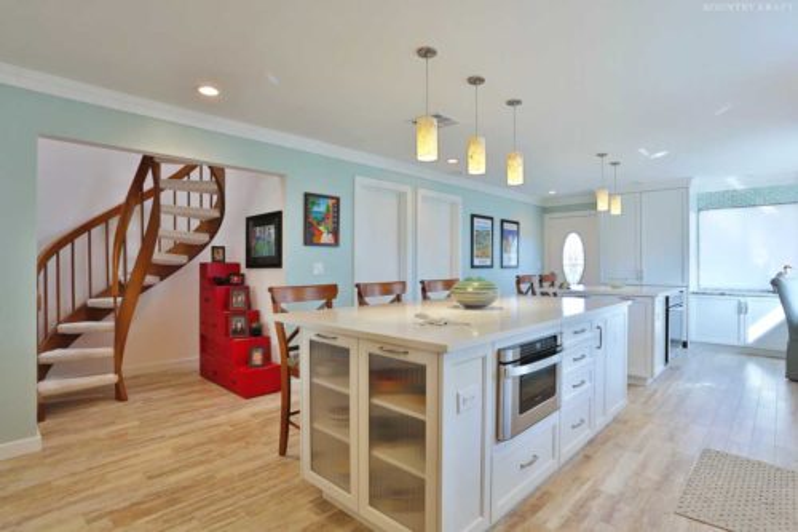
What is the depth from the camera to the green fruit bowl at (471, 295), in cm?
250.8
